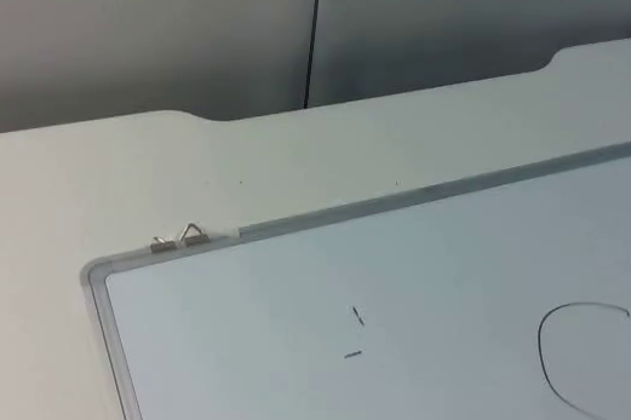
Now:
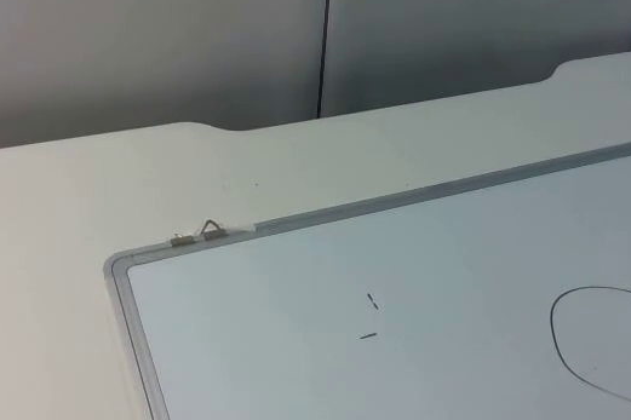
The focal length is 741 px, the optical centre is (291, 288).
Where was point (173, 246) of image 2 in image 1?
[153, 252]
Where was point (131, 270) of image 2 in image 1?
[109, 278]
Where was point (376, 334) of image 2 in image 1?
[360, 352]
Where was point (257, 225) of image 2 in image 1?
[241, 230]
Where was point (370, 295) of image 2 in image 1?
[355, 309]
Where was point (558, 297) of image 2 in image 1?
[547, 313]
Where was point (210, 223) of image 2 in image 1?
[191, 227]
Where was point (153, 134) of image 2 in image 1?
[133, 125]
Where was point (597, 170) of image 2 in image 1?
[591, 172]
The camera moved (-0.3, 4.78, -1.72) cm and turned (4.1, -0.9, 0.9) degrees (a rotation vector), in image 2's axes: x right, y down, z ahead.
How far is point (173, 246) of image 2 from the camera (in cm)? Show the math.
In image 1: (153, 252)
Lens distortion: small
Without the rotation = (153, 252) rotated by (-4.1, 0.9, -0.9) degrees = (165, 307)
Disparity in y = 307 - 246 = 61 px
Pixels from centre = 307 - 288 = 19 px
Depth = (focal length * move down - pixels from centre * move ahead) / disparity = (741 * 4.78 - 19 * (-1.72)) / 61 = (3541.98 - (-32.68)) / 61 = 3574.66 / 61 = 58.6 cm
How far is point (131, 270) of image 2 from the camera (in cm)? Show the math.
In image 1: (109, 278)
Lens distortion: small
Without the rotation = (109, 278) rotated by (-4.1, 0.9, -0.9) degrees = (121, 334)
Disparity in y = 334 - 270 = 64 px
Pixels from centre = 334 - 288 = 46 px
Depth = (focal length * move down - pixels from centre * move ahead) / disparity = (741 * 4.78 - 46 * (-1.72)) / 64 = (3541.98 - (-79.12)) / 64 = 3621.1 / 64 = 56.6 cm
